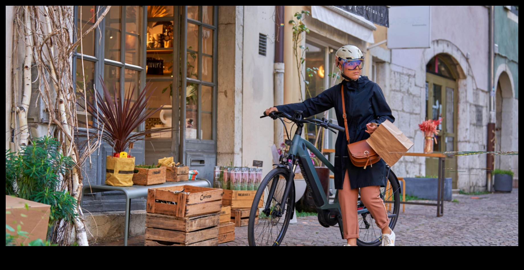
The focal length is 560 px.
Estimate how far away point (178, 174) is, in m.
4.844
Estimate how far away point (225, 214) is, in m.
4.945
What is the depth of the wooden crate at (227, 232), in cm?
482.0
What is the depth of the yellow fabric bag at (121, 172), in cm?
428.9
